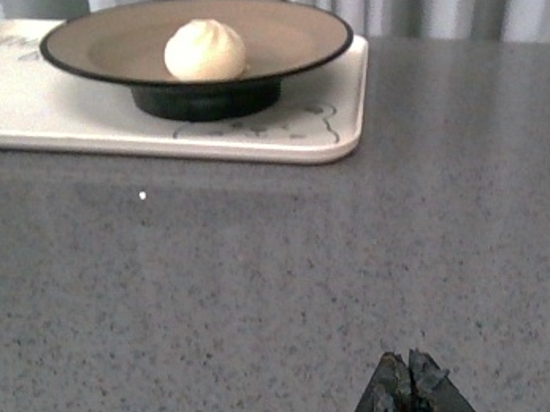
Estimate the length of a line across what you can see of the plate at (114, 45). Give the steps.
True size ~ 19.0 cm
Edges: (46, 60), (332, 60)
Size in the image = 332 - 46 = 286 px
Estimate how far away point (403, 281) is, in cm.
30.3
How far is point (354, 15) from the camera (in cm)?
67.6
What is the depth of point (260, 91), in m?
0.46
